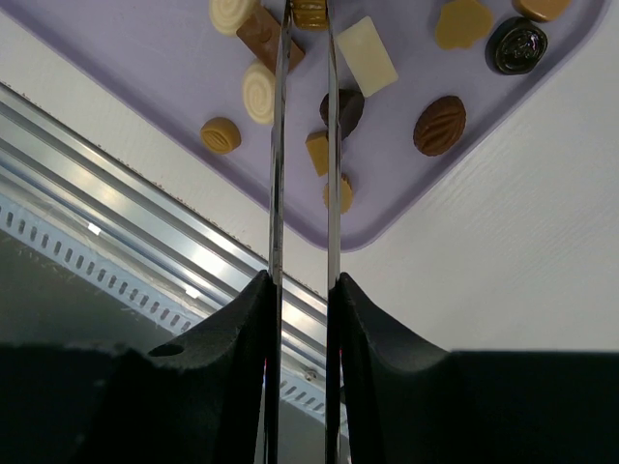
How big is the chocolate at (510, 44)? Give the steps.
True size ≈ 2.7 cm
Edges: (494, 32), (536, 64)
Size in pixels = √((536 - 494)² + (64 - 32)²) = 53 px
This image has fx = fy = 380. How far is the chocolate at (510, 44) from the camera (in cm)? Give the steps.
Distance = focal length × true size / size in pixels = 380 × 2.7 / 53 = 19.4 cm
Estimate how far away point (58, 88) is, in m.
0.259
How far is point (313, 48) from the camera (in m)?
0.218
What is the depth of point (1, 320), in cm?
39.2
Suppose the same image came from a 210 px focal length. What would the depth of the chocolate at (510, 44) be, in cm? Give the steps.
Distance = focal length × true size / size in pixels = 210 × 2.7 / 53 = 10.7 cm
